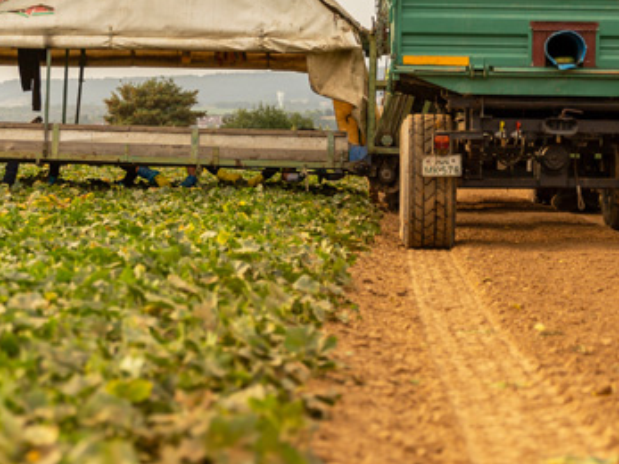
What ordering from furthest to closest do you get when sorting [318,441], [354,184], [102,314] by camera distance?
[354,184], [102,314], [318,441]

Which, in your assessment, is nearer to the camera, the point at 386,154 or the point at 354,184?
the point at 386,154

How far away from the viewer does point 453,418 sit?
5.35m

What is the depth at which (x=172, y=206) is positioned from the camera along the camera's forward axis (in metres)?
13.1

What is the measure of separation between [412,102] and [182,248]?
22.6 ft

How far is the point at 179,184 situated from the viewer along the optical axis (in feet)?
58.8

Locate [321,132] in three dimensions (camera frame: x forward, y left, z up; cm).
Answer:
(1739, -18, 149)

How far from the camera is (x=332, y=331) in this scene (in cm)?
699

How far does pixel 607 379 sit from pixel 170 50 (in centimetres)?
1372

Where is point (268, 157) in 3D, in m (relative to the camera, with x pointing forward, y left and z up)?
(17.51, 0.62, 1.13)

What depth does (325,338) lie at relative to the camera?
18.8 ft

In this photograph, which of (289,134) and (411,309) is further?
(289,134)

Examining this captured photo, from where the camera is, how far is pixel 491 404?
18.4 feet

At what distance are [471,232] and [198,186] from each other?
470 cm

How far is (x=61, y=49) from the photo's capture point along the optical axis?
18028mm

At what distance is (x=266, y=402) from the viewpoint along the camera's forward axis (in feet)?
13.6

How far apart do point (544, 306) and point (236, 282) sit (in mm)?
2580

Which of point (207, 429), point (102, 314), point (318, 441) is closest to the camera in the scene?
point (207, 429)

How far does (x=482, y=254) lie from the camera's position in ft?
37.7

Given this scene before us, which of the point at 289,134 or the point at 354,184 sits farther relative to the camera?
the point at 354,184

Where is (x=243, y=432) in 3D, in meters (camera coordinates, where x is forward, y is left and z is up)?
(3.87, 0.22, -0.66)

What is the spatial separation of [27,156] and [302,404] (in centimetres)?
1372

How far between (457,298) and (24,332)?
14.8 ft
